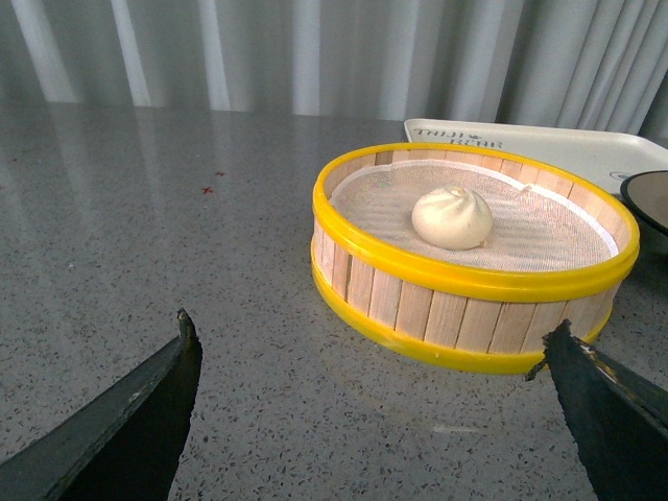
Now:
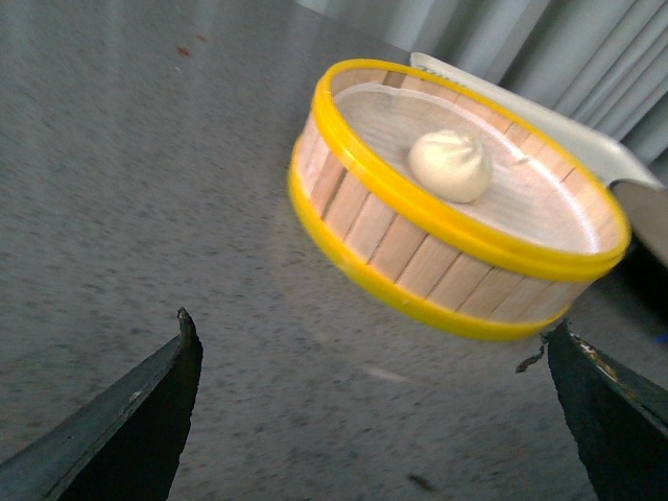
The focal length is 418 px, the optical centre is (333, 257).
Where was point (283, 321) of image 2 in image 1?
[329, 401]
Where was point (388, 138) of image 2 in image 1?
[392, 209]
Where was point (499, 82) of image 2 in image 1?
[495, 119]
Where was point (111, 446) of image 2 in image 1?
on the gripper
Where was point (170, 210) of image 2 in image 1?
[218, 328]
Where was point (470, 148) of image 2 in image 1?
[461, 199]
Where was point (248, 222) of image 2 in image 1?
[285, 321]
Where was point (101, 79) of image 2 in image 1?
[148, 235]
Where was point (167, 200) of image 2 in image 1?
[214, 321]
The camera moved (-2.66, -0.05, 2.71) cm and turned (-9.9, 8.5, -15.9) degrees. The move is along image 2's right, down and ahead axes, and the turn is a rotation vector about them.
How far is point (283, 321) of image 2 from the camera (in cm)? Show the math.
Same point in image 1: (329, 401)
Lens distortion: small
Corrected for the turn = (329, 401) rotated by (9.9, -8.5, 15.9) degrees = (240, 312)
Parallax in x = 240 − 283 = -43 px
Pixels from centre = 240 − 333 = -93 px
Depth = (focal length × move right − pixels from centre × move ahead) ÷ parallax = (418 × (-2.66) − (-93) × 2.71) ÷ (-43) = (-1111.88 − (-252.03)) ÷ (-43) = -859.85 ÷ (-43) = 20.0 cm
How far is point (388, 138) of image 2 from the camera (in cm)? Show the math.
Same point in image 1: (392, 209)
Lens distortion: small
Corrected for the turn = (392, 209) rotated by (9.9, -8.5, 15.9) degrees = (352, 146)
Parallax in x = 352 − 388 = -36 px
Pixels from centre = 352 − 333 = 19 px
Depth = (focal length × move right − pixels from centre × move ahead) ÷ parallax = (418 × (-2.66) − 19 × 2.71) ÷ (-36) = (-1111.88 − 51.49) ÷ (-36) = -1163.37 ÷ (-36) = 32.3 cm
